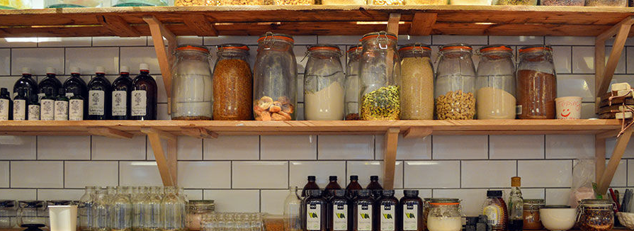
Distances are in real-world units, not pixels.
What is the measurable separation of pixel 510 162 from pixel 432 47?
528 mm

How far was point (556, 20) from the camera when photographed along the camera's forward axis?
2.09 metres

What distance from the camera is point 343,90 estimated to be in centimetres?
212

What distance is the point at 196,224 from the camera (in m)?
2.14

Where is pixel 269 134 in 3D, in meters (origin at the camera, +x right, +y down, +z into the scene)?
(-0.18, 0.07, 2.30)

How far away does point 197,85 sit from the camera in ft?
6.96

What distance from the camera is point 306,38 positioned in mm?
2321

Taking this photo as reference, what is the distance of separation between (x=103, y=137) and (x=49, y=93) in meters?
0.28

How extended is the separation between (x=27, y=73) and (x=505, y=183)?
1840 millimetres

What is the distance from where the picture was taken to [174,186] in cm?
229

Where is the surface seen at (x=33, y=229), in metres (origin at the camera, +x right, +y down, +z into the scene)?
(-0.99, 0.40, 2.12)

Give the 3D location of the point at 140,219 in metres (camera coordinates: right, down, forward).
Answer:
(-0.60, 0.35, 2.08)

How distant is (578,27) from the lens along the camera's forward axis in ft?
7.13

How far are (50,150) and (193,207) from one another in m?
0.64

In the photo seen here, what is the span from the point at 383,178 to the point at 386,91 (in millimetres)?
406

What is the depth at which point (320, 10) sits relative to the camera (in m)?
1.98

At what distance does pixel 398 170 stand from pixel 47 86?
4.39ft

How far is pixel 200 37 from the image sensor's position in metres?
2.33
